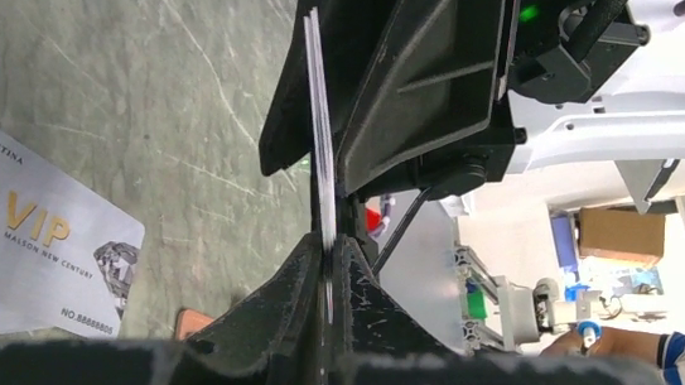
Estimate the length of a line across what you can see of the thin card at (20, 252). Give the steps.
Actual size ~ 5.1 cm
Edge pixels: (1, 302), (54, 167)
Apparent size = sqrt((54 - 1)**2 + (302 - 167)**2) = 145 px
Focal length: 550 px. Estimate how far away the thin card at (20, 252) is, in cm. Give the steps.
Depth = focal length * actual size / apparent size = 550 * 5.1 / 145 = 19.3 cm
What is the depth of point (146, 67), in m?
0.28
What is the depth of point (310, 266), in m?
0.11
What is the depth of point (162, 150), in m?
0.28
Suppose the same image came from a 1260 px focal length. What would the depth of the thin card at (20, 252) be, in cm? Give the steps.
Depth = focal length * actual size / apparent size = 1260 * 5.1 / 145 = 44.3 cm
